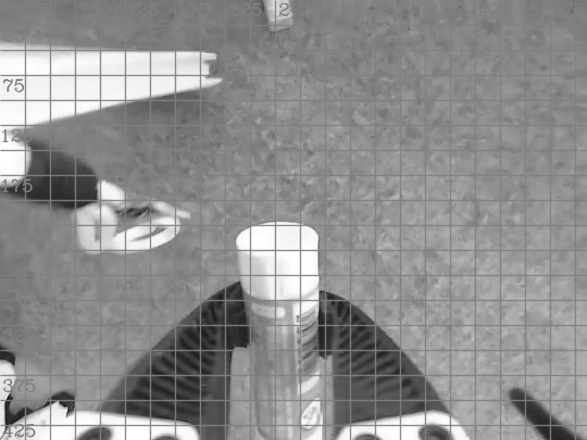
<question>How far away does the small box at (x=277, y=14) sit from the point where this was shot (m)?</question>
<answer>0.288</answer>
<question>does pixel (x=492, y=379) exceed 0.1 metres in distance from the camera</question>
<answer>Yes</answer>
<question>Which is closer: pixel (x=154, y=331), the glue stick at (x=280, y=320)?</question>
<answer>glue stick at (x=280, y=320)</answer>
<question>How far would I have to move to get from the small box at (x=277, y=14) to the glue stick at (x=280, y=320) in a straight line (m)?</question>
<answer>0.245</answer>
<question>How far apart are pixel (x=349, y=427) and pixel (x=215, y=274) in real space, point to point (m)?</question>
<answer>0.220</answer>
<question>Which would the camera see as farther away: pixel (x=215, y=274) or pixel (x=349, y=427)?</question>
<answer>pixel (x=215, y=274)</answer>
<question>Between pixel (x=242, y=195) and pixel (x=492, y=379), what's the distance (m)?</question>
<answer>0.213</answer>
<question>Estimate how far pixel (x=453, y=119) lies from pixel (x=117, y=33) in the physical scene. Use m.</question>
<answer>0.244</answer>
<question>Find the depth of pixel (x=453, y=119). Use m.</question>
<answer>0.287</answer>
